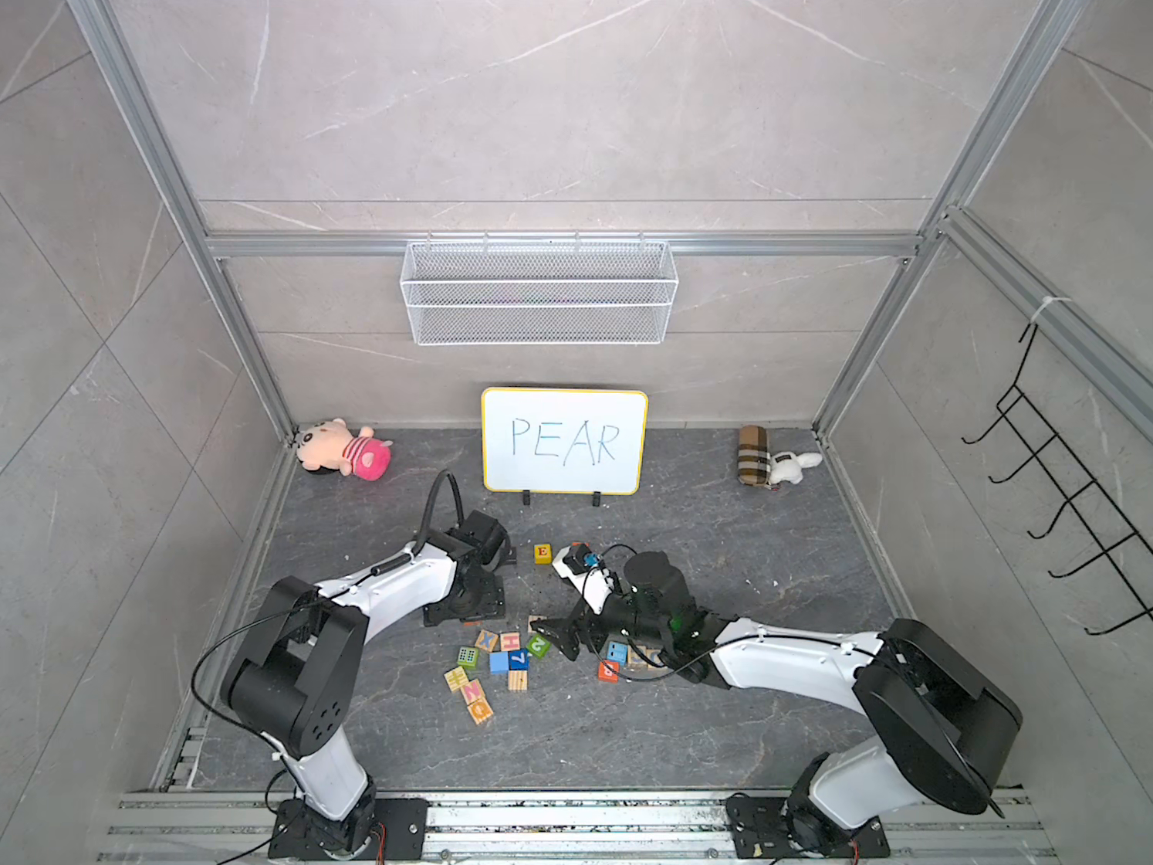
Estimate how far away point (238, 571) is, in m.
1.068
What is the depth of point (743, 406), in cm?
124.0
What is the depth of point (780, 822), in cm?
75.6
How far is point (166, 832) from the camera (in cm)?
76.4
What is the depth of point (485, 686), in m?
0.869
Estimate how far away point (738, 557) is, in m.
1.030
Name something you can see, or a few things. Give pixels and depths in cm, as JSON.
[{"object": "orange wooden block", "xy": [480, 710], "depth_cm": 84.2}, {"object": "plaid white plush toy", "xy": [756, 466], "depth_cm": 111.9}, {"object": "pink striped plush pig", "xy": [323, 446], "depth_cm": 110.7}, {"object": "white wire mesh basket", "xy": [446, 302], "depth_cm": 95.6}, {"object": "aluminium base rail", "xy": [152, 830], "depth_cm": 76.4}, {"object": "yellow framed whiteboard", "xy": [569, 440], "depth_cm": 105.0}]
